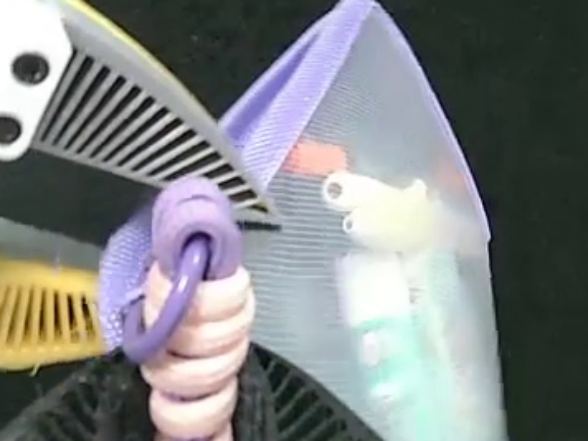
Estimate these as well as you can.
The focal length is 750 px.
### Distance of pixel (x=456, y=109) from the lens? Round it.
14 inches

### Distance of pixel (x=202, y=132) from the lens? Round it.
6 inches

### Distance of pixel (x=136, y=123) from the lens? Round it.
6 inches

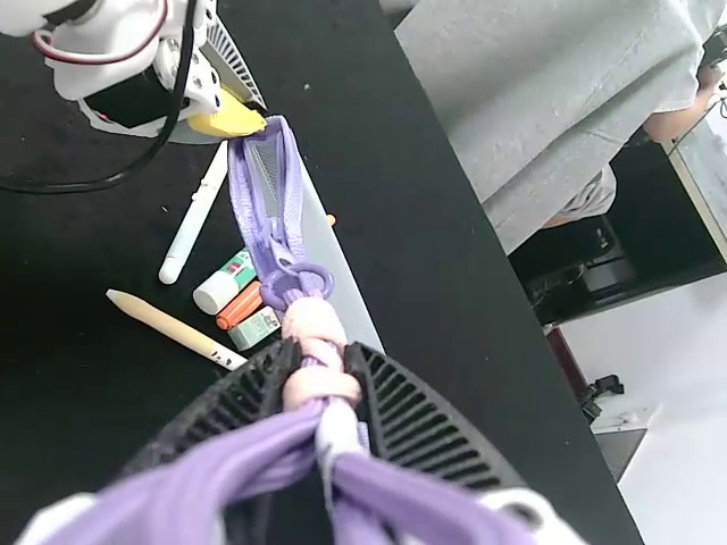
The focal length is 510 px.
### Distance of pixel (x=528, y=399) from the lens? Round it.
20 inches

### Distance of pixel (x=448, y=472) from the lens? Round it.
3 inches

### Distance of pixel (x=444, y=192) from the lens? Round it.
22 inches

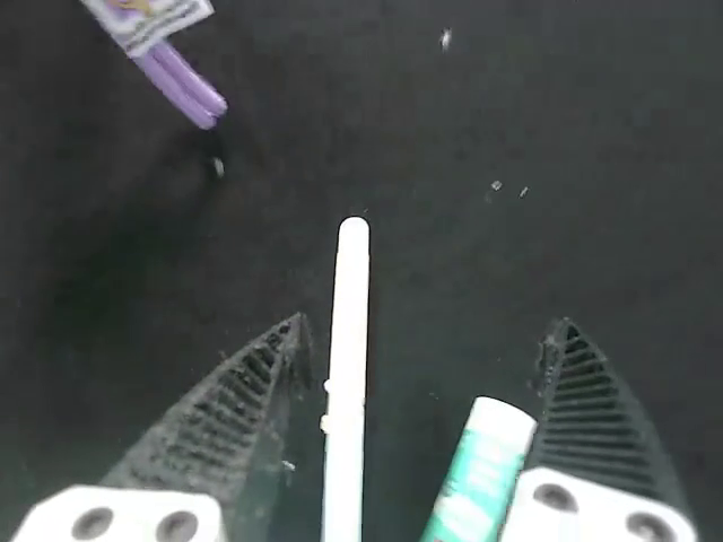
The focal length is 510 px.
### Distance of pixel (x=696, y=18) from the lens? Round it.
11 inches

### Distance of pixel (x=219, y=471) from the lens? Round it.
3 inches

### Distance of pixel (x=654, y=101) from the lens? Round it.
10 inches

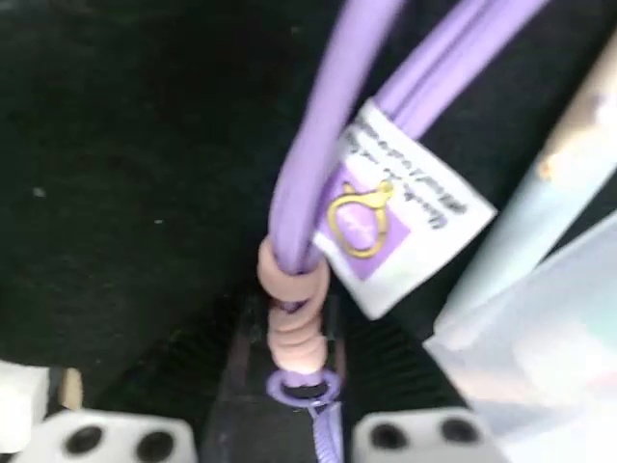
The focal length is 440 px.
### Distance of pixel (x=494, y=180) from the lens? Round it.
4 inches

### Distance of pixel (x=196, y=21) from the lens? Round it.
3 inches

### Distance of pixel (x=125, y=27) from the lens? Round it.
3 inches

